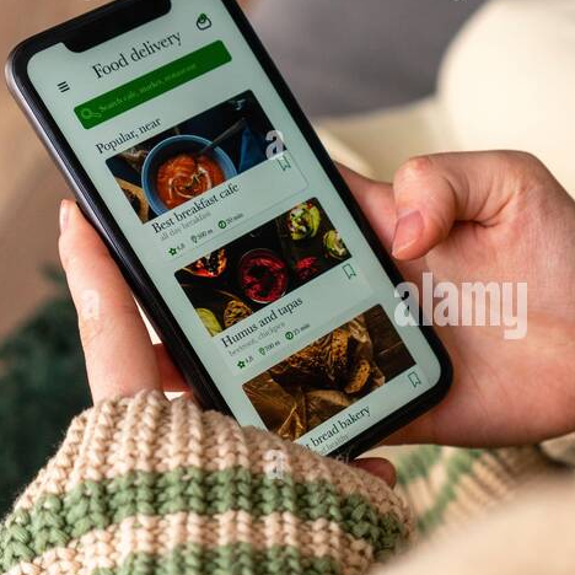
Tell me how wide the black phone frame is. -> 0.069 m
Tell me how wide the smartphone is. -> 0.069 m
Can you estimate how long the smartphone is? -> 0.151 m
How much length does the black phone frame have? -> 0.150 m
